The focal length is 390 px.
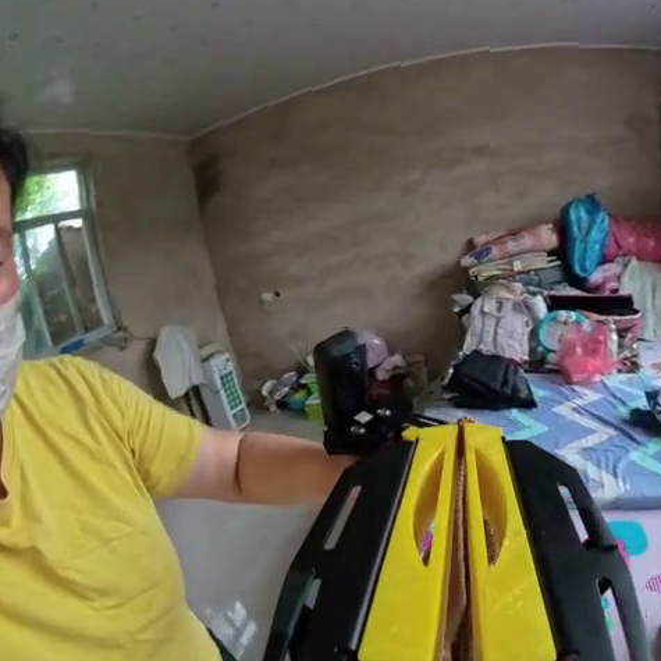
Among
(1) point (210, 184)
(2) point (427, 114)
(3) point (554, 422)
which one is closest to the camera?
(3) point (554, 422)

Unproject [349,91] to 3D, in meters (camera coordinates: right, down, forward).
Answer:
(0.044, -2.240, 3.460)

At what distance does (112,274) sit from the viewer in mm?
3567

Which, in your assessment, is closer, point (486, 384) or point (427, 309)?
point (486, 384)

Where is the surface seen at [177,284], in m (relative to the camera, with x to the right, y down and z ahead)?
(-1.633, -0.527, 4.202)

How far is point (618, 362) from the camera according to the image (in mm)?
1610

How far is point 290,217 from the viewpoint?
4.03 m

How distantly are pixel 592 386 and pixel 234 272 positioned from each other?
382.3 cm

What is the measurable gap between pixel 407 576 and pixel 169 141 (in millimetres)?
5004

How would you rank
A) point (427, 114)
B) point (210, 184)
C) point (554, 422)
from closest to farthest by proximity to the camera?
point (554, 422), point (427, 114), point (210, 184)

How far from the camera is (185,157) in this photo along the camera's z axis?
4363 millimetres

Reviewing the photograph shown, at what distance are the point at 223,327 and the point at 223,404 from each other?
116.8cm

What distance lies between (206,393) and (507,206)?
3.24 meters

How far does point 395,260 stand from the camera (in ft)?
12.01

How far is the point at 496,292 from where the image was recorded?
7.450 feet

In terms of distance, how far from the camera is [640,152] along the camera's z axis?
98.42 inches

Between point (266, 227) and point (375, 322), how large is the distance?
1511 millimetres

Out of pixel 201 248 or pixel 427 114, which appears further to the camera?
pixel 201 248

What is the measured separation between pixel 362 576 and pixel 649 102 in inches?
156.70

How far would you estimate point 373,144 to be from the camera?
3494 millimetres

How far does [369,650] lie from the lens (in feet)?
0.17

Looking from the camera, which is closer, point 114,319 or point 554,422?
point 554,422

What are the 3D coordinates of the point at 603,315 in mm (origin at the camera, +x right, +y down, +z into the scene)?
(1469, -157, 1825)
